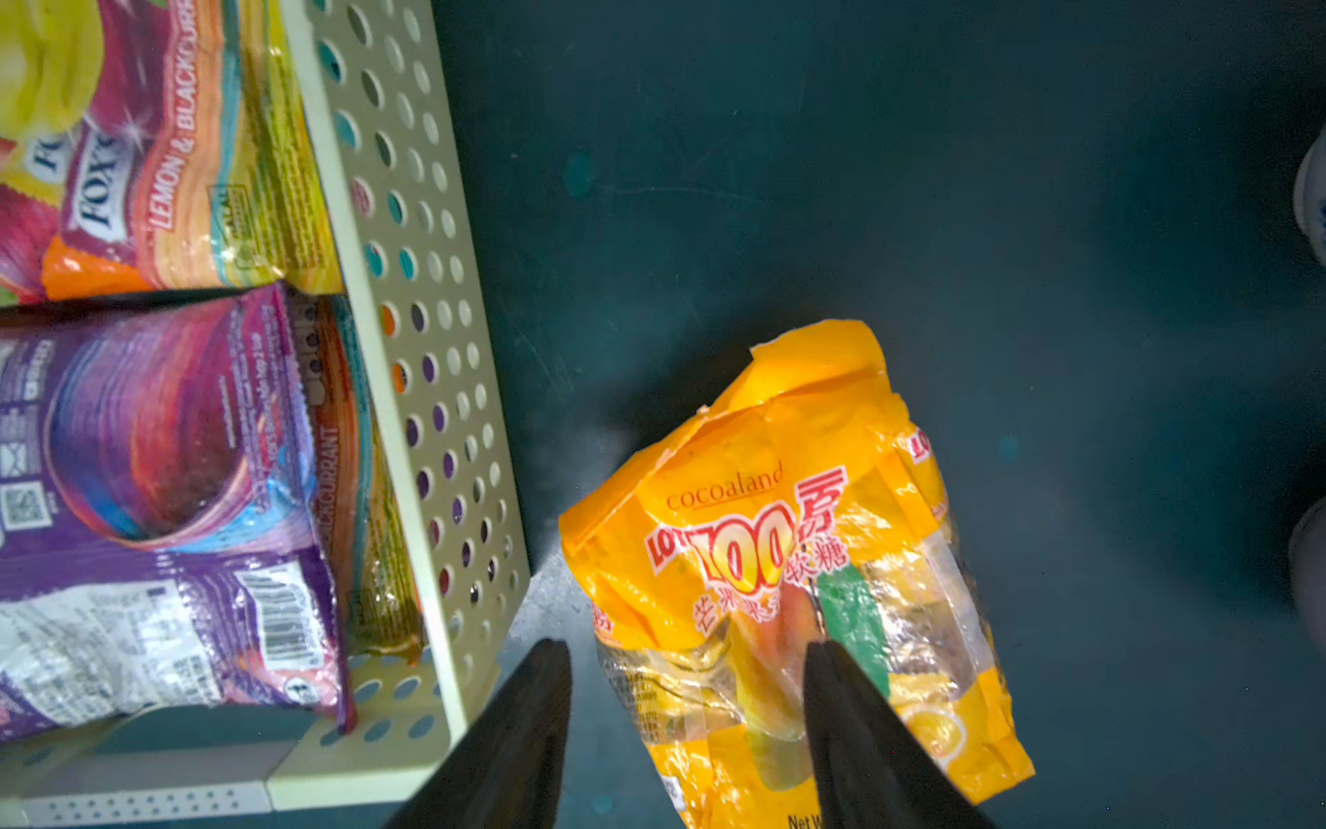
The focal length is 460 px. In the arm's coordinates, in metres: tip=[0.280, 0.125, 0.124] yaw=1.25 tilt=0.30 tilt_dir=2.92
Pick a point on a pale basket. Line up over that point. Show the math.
Pale basket: at (402, 236)
Spot straight below the gripper: (684, 535)
Error right in the picture ≈ -0.083 m
Error up in the picture ≈ 0.088 m
Picture right, in the arm's axes = (cos(yaw), sin(yaw)) = (cos(1.25), sin(1.25)) = (0.315, 0.949)
Picture up, in the arm's axes = (-sin(yaw), cos(yaw)) = (-0.949, 0.315)
Move = error right * picture right + error up * picture up = -0.083 * (0.315, 0.949) + 0.088 * (-0.949, 0.315) = (-0.110, -0.051) m
New position = tip + move = (0.280, 0.125) + (-0.110, -0.051) = (0.170, 0.074) m
Distance to move = sqrt((-0.110)^2 + (-0.051)^2) = 0.121 m
Lined up before the move (within 0.02 m)? 0.121 >= 0.02, so no
